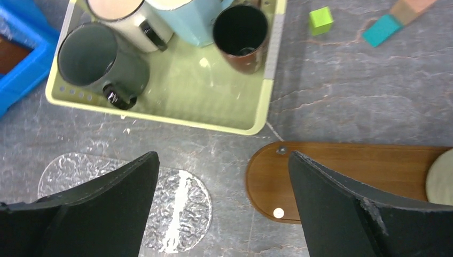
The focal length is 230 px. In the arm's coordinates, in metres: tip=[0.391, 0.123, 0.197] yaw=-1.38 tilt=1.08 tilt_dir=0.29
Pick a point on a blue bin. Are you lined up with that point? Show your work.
Blue bin: at (21, 13)
Spot straight below the gripper: (246, 164)
Offset right in the picture ≈ -0.321 m
Offset up in the picture ≈ 0.217 m
Picture right, in the arm's axes = (cos(yaw), sin(yaw)) = (cos(-1.38), sin(-1.38)) = (0.190, -0.982)
Picture up, in the arm's axes = (-sin(yaw), cos(yaw)) = (0.982, 0.190)
Move = offset right * picture right + offset up * picture up = -0.321 * (0.190, -0.982) + 0.217 * (0.982, 0.190) = (0.152, 0.356) m
New position = tip + move = (0.391, 0.123) + (0.152, 0.356) = (0.543, 0.479) m
Distance to move = sqrt(0.152^2 + 0.356^2) = 0.387 m
Lined up (within 0.02 m)? 0.387 >= 0.02, so no
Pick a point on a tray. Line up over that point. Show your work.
Tray: at (198, 95)
Spot straight below the gripper: (246, 164)
Offset right in the picture ≈ -0.071 m
Offset up in the picture ≈ 0.103 m
Picture right, in the arm's axes = (cos(yaw), sin(yaw)) = (cos(-1.38), sin(-1.38)) = (0.190, -0.982)
Picture up, in the arm's axes = (-sin(yaw), cos(yaw)) = (0.982, 0.190)
Move = offset right * picture right + offset up * picture up = -0.071 * (0.190, -0.982) + 0.103 * (0.982, 0.190) = (0.088, 0.089) m
New position = tip + move = (0.391, 0.123) + (0.088, 0.089) = (0.479, 0.212) m
Distance to move = sqrt(0.088^2 + 0.089^2) = 0.125 m
Lined up already (within 0.02 m)? 0.125 >= 0.02, so no
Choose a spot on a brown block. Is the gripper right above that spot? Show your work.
Brown block: at (408, 12)
Spot straight below the gripper: (246, 164)
Offset right in the picture ≈ 0.214 m
Offset up in the picture ≈ 0.192 m
Picture right, in the arm's axes = (cos(yaw), sin(yaw)) = (cos(-1.38), sin(-1.38)) = (0.190, -0.982)
Picture up, in the arm's axes = (-sin(yaw), cos(yaw)) = (0.982, 0.190)
Move = offset right * picture right + offset up * picture up = 0.214 * (0.190, -0.982) + 0.192 * (0.982, 0.190) = (0.229, -0.174) m
New position = tip + move = (0.391, 0.123) + (0.229, -0.174) = (0.620, -0.051) m
Distance to move = sqrt(0.229^2 + (-0.174)^2) = 0.288 m
Lined up (within 0.02 m)? 0.288 >= 0.02, so no
